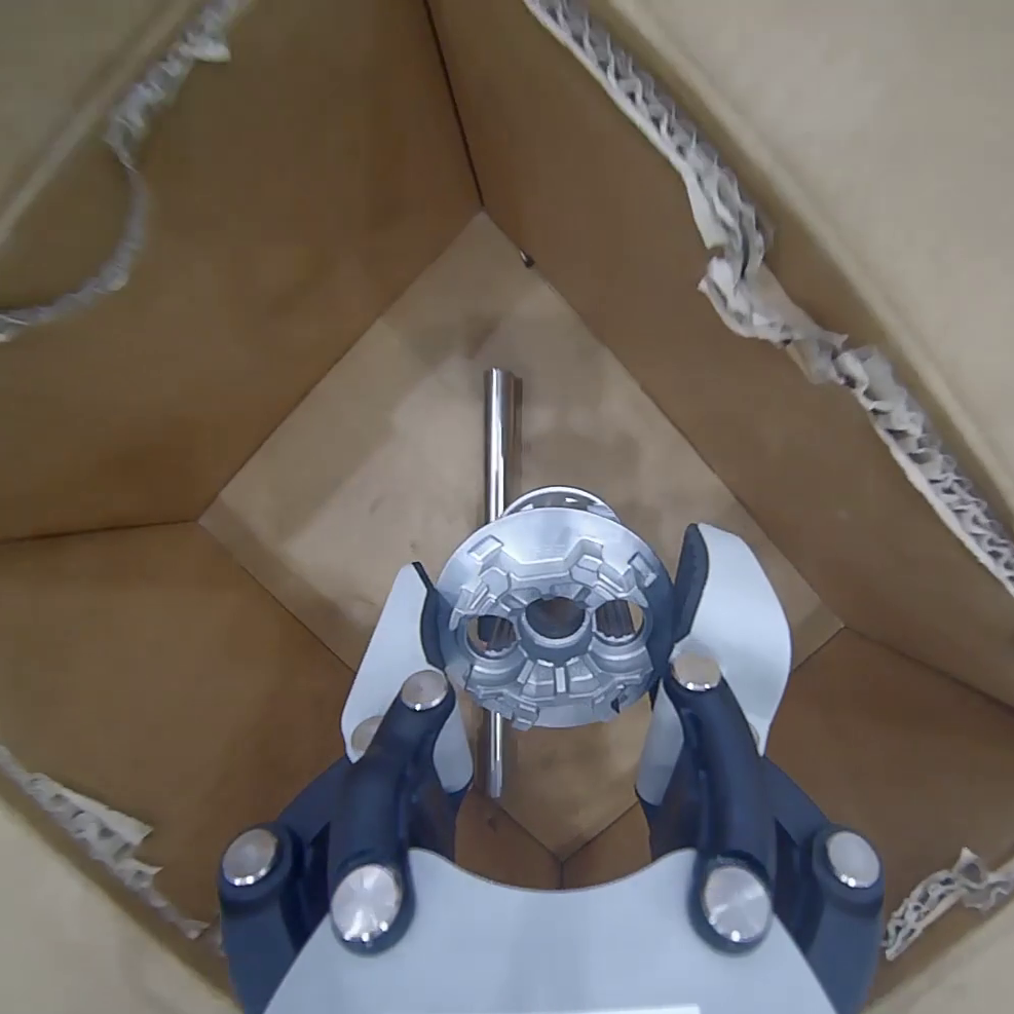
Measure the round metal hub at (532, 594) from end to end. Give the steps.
Actual span ~ 6.0 cm
Endpoints: (473, 535), (637, 699)
Span in pixels = sqrt((637 - 473)**2 + (699 - 535)**2) = 232 px
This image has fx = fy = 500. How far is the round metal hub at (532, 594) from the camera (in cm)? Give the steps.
Distance = focal length * actual span / span in pixels = 500 * 6.0 / 232 = 12.9 cm
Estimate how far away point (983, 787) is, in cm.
16.0
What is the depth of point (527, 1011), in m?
0.053
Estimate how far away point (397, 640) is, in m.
0.107
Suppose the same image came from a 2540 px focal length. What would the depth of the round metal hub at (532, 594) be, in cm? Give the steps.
Distance = focal length * actual span / span in pixels = 2540 * 6.0 / 232 = 65.7 cm
